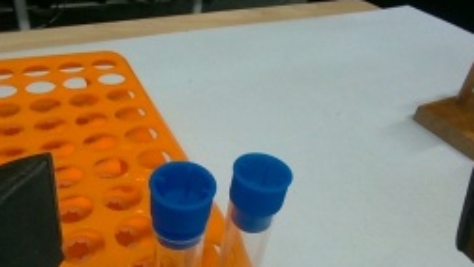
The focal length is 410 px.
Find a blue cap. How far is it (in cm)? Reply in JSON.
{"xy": [183, 187], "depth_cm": 10.2}
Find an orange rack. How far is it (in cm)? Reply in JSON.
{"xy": [61, 104], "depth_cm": 24.6}
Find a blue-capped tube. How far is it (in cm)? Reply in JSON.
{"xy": [262, 173], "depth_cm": 11.5}
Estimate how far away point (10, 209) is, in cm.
7.0
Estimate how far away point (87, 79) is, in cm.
27.5
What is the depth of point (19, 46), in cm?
43.9
